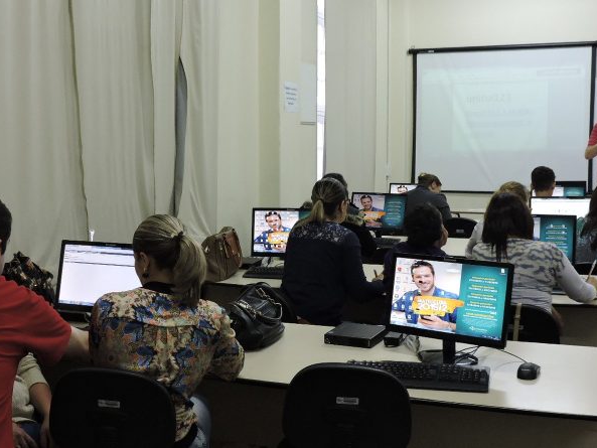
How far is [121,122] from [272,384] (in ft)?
6.80

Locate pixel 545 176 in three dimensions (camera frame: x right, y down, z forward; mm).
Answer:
(1869, -359, 5607)

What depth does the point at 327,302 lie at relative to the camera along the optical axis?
3.66m

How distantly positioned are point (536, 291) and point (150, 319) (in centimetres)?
189

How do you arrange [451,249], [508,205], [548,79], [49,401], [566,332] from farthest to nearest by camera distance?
1. [548,79]
2. [451,249]
3. [566,332]
4. [508,205]
5. [49,401]

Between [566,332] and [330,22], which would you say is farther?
[330,22]

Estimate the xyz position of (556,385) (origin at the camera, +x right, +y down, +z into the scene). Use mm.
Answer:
(852, 533, 2446)

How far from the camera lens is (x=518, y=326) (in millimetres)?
3242

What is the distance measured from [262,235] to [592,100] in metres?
5.41

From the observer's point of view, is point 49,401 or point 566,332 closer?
point 49,401

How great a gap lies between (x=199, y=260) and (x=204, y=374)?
14.8 inches

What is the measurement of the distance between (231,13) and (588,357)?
3628mm

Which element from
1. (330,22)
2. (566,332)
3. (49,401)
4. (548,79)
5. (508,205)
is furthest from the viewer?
(548,79)

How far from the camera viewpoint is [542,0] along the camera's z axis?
874 cm

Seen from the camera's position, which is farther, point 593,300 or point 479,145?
point 479,145

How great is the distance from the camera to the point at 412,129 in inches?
368

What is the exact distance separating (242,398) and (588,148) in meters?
5.50

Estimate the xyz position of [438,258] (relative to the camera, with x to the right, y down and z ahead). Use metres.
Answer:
(0.49, 0.12, 2.60)

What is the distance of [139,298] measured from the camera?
216cm

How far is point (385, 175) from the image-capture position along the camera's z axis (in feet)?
30.3

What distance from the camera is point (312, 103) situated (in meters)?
6.26

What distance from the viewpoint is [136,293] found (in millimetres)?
2175

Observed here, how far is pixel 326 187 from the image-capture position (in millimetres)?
3769
